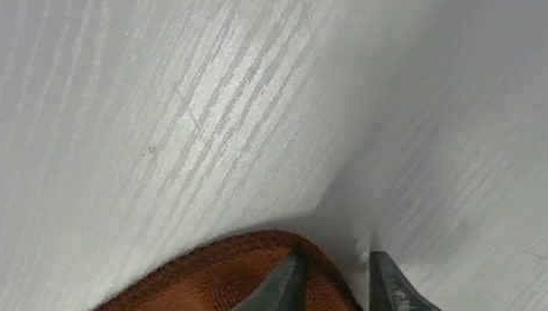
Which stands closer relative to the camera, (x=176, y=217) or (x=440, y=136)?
(x=440, y=136)

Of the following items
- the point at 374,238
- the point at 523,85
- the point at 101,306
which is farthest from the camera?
the point at 101,306

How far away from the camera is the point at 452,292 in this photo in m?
0.144

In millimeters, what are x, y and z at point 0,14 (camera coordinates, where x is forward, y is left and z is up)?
(144, 69, 36)

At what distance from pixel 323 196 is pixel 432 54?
0.157ft

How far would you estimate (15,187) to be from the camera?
16.2 centimetres

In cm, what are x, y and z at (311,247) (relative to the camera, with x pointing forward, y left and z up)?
(14.7, -1.1, -2.7)

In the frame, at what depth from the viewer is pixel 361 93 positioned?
5.15 inches

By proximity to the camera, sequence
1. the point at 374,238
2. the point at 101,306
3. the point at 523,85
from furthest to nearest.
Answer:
the point at 101,306
the point at 374,238
the point at 523,85

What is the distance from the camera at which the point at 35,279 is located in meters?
0.173

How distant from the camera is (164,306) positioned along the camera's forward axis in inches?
6.49

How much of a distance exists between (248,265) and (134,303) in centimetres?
4.2

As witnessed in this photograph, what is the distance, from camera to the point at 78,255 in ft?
0.545

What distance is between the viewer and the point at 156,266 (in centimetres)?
16.2

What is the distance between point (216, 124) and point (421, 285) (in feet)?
0.248

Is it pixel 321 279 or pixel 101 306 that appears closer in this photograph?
pixel 321 279

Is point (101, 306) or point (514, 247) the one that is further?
point (101, 306)

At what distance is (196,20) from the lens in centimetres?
13.4

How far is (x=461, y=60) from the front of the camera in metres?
0.123

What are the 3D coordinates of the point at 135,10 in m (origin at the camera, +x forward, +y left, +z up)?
(0.136, 0.034, 0.036)

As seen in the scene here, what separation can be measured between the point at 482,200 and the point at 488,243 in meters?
0.014

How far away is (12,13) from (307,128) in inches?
3.20
